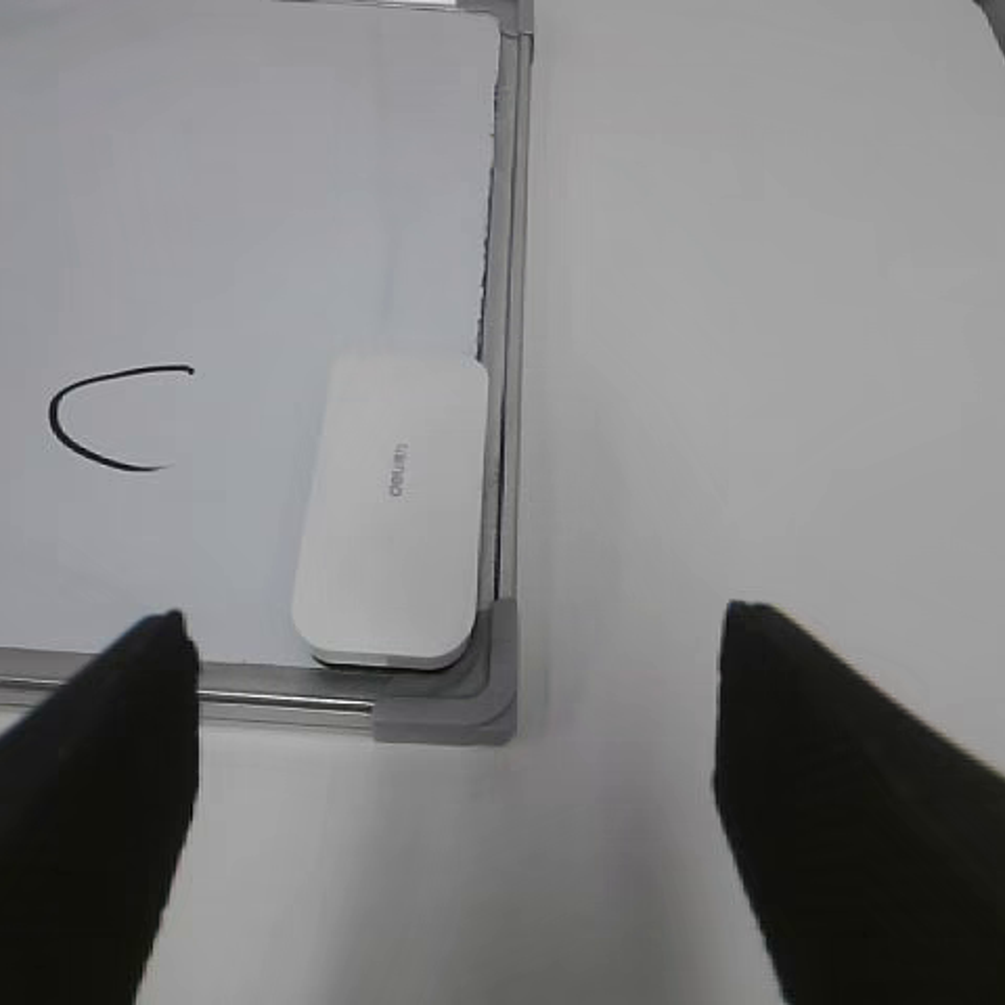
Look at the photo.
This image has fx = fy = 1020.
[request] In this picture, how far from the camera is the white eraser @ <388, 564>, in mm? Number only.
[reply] 359
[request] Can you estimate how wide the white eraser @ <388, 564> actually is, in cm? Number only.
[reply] 6.2
